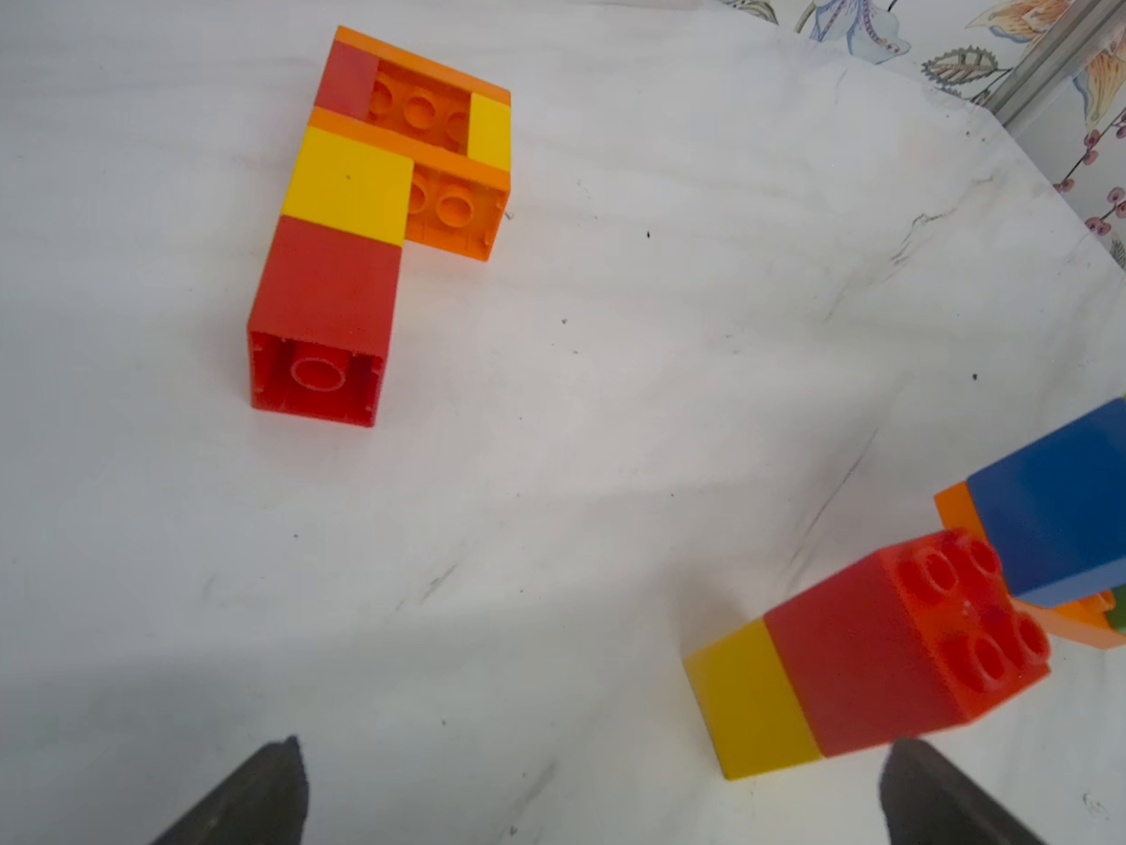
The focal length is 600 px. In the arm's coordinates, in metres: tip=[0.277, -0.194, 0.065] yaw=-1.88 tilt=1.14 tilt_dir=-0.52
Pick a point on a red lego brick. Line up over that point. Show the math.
Red lego brick: at (905, 641)
Going straight down, the gripper lands at: (495, 817)
Error right in the image ≈ 0.059 m
Error up in the image ≈ 0.023 m
Image right, in the arm's axes = (cos(yaw), sin(yaw)) = (cos(-1.88), sin(-1.88)) = (-0.304, -0.953)
Image up, in the arm's axes = (-sin(yaw), cos(yaw)) = (0.953, -0.304)
Move = error right · image right + error up · image up = 0.059 · (-0.304, -0.953) + 0.023 · (0.953, -0.304) = (0.004, -0.063) m
Goal = tip + move = (0.277, -0.194) + (0.004, -0.063) = (0.281, -0.257) m
Distance to move = √(0.004² + (-0.063)²) = 0.063 m
Lined up to begin with (within 0.02 m)? 0.063 ≥ 0.02, so no
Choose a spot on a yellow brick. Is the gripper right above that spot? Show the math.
Yellow brick: at (762, 738)
Going straight down, the gripper lands at: (495, 817)
Error right in the image ≈ 0.061 m
Error up in the image ≈ 0.016 m
Image right, in the arm's axes = (cos(yaw), sin(yaw)) = (cos(-1.88), sin(-1.88)) = (-0.304, -0.953)
Image up, in the arm's axes = (-sin(yaw), cos(yaw)) = (0.953, -0.304)
Move = error right · image right + error up · image up = 0.061 · (-0.304, -0.953) + 0.016 · (0.953, -0.304) = (-0.003, -0.063) m
Goal = tip + move = (0.277, -0.194) + (-0.003, -0.063) = (0.274, -0.257) m
Distance to move = √((-0.003)² + (-0.063)²) = 0.063 m
Lined up (within 0.02 m)? 0.063 ≥ 0.02, so no
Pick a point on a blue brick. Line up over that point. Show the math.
Blue brick: at (1091, 522)
Going straight down, the gripper lands at: (495, 817)
Error right in the image ≈ 0.099 m
Error up in the image ≈ 0.045 m
Image right, in the arm's axes = (cos(yaw), sin(yaw)) = (cos(-1.88), sin(-1.88)) = (-0.304, -0.953)
Image up, in the arm's axes = (-sin(yaw), cos(yaw)) = (0.953, -0.304)
Move = error right · image right + error up · image up = 0.099 · (-0.304, -0.953) + 0.045 · (0.953, -0.304) = (0.013, -0.108) m
Goal = tip + move = (0.277, -0.194) + (0.013, -0.108) = (0.290, -0.302) m
Distance to move = √(0.013² + (-0.108)²) = 0.109 m
Lined up to begin with (within 0.02 m)? 0.109 ≥ 0.02, so no
